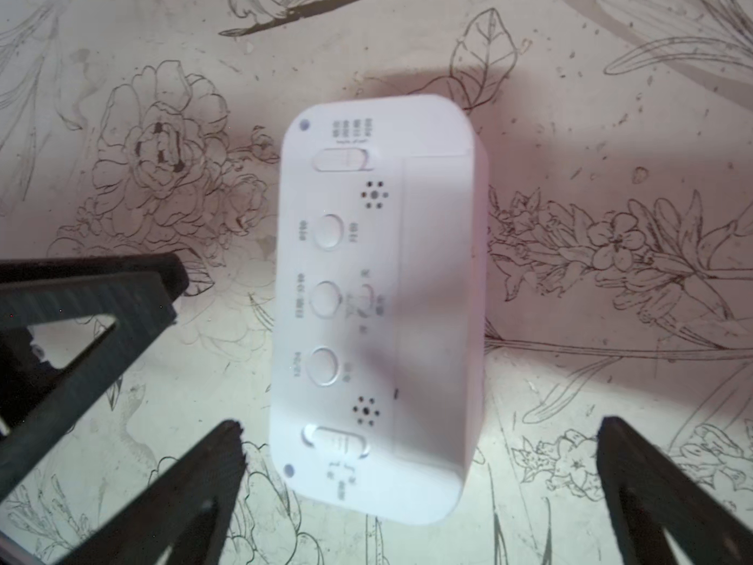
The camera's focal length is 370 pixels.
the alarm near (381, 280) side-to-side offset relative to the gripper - 0.014 metres to the left
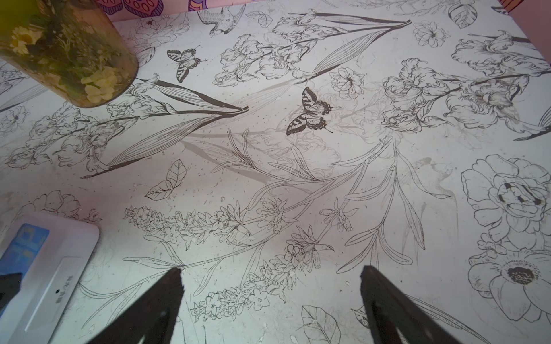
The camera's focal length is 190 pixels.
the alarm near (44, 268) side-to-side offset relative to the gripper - 0.241 metres to the left
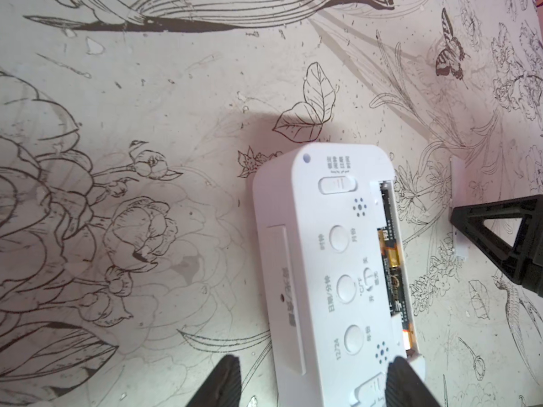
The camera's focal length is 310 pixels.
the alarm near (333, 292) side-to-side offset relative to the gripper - 0.008 metres to the right
